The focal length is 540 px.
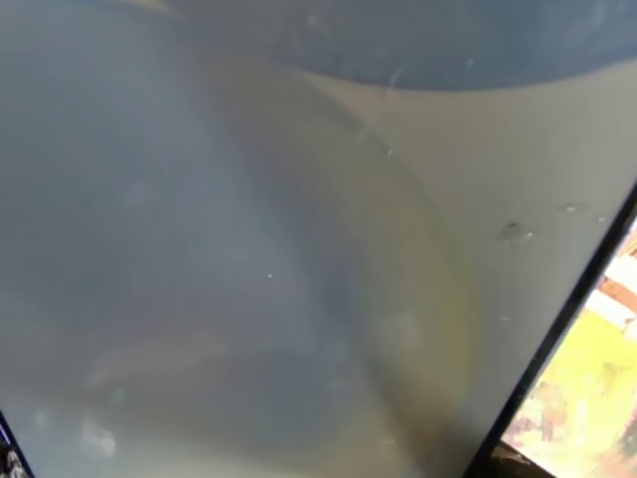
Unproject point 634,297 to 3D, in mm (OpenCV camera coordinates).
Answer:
(562, 107, 1037)

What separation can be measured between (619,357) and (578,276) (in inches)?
47.53

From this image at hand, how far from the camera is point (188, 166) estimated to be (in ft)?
0.186

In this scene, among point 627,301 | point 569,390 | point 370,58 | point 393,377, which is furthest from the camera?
point 569,390

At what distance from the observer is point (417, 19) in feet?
0.168

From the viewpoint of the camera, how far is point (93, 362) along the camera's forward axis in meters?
0.069

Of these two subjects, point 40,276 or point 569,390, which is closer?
point 40,276

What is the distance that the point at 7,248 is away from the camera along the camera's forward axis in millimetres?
60

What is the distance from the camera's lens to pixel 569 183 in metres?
0.061

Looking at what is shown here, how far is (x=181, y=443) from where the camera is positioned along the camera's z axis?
0.079 meters

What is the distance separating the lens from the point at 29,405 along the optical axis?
0.073 meters

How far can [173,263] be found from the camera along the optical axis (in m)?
0.062

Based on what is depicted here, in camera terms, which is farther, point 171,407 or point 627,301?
point 627,301

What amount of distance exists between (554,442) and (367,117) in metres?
1.414

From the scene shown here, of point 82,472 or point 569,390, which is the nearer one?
point 82,472

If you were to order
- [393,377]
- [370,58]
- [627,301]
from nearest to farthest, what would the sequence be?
[370,58] → [393,377] → [627,301]

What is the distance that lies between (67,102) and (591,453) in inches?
57.80

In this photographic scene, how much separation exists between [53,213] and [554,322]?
6.2cm

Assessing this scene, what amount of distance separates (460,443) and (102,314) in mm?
55

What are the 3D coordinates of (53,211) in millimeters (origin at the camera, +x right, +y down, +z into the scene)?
(-30, -3, 58)

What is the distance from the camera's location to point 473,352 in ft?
0.238

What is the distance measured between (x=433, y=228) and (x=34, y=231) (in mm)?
46

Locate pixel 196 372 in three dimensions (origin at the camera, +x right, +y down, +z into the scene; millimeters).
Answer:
(-17, 18, 71)
